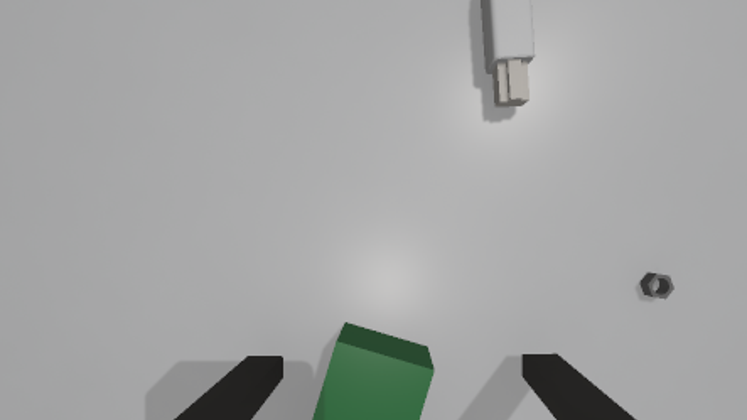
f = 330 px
### How much does the wrist need to advance for the fingertips to be even with the nut seen at (663, 285)?
Estimated 0.3 inches.

### The gripper should point straight at the nut seen at (663, 285). How far must it move in each in-plane direction?
4.3 inches to the right and 1.2 inches up in the gripper's frame.

### what's the side-to-side gap from the fingers to the block seen at (366, 415)
About 0.5 inches to the left.

### Are the jaws nearer the plug seen at (508, 31) or pixel (488, 390)?
Pixel (488, 390) — that one's closer.

### What's the along-axis gap between the gripper tips and pixel (565, 208)?
Around 0.4 inches to go.

### Hey, is the hand aimed at pixel (565, 208) to within about 2 inches?
no

